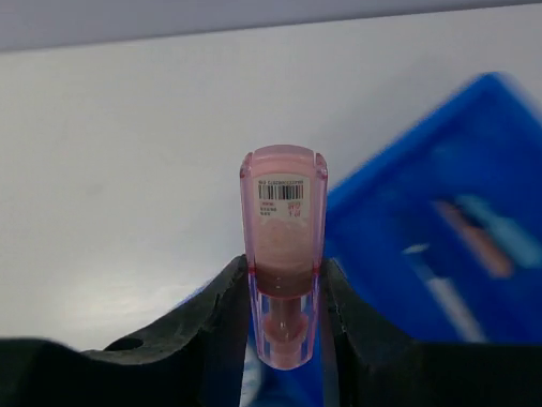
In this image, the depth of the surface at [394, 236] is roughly 35.8 centimetres.
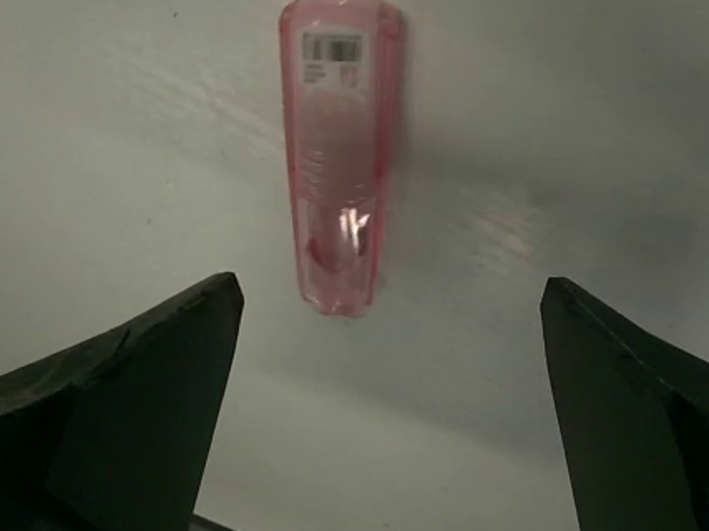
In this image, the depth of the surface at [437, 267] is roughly 18.1 centimetres.
